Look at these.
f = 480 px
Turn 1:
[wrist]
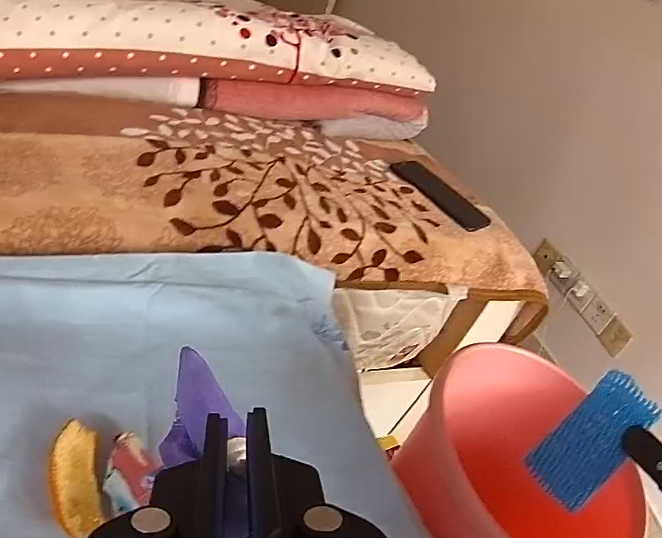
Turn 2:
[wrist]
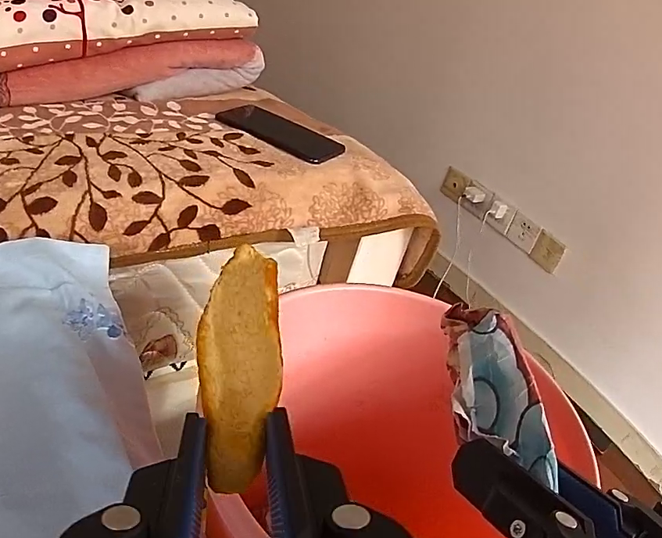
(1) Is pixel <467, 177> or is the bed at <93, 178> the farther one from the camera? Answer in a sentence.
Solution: Pixel <467, 177> is further.
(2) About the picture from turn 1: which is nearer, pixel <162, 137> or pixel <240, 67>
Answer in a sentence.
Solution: Pixel <162, 137> is closer.
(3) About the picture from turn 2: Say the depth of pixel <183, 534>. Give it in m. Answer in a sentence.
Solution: Its depth is about 0.071 meters.
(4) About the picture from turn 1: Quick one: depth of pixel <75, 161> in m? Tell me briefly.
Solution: 0.399 meters from the camera.
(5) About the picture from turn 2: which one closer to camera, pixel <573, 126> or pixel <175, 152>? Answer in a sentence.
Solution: Pixel <175, 152> is closest.
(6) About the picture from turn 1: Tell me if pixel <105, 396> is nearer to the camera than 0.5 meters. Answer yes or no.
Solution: yes
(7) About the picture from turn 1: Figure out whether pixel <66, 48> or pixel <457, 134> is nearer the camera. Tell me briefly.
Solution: pixel <66, 48>
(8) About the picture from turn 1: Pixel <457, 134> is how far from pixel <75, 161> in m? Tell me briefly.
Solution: 1.621 meters or so.
